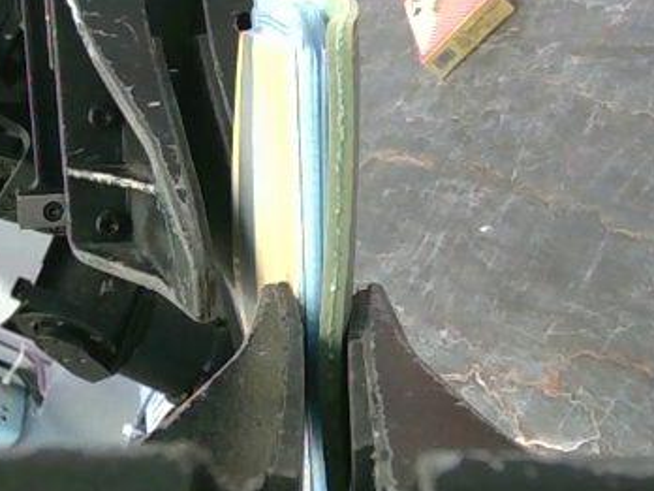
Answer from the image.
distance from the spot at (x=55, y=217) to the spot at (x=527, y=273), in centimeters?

22.7

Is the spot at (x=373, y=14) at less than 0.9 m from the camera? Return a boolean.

true

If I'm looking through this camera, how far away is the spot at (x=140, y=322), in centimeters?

53.6

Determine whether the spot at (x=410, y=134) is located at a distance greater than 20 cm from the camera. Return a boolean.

true

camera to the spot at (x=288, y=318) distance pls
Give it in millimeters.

121

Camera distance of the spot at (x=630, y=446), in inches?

11.6

